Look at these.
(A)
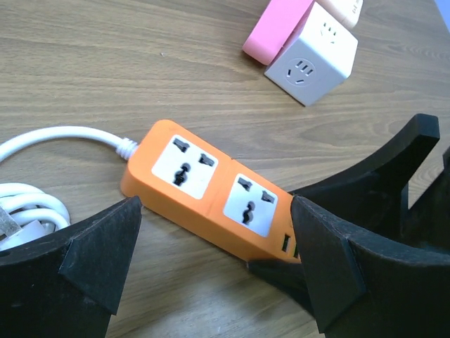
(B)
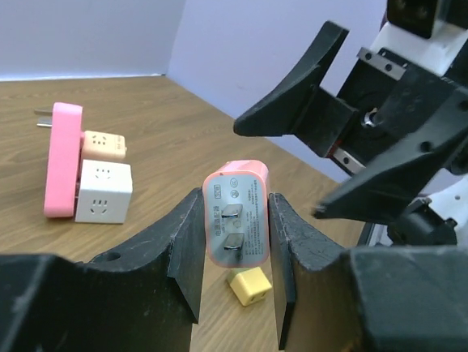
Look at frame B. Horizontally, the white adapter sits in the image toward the left.
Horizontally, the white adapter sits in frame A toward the right.
